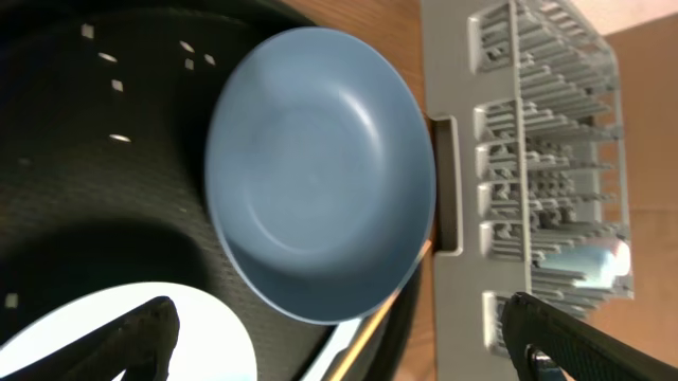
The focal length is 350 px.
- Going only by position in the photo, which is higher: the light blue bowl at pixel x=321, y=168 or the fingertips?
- the light blue bowl at pixel x=321, y=168
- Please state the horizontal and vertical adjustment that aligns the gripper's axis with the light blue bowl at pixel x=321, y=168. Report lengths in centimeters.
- 1.6 centimeters left, 3.7 centimeters down
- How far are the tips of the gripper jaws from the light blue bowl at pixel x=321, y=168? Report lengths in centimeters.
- 19.6 centimeters
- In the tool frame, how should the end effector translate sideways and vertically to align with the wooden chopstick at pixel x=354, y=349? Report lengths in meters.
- 0.011 meters right, 0.172 meters down
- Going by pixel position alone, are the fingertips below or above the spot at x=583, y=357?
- above
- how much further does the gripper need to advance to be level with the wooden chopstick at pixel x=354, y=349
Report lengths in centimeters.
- 12.7 centimeters
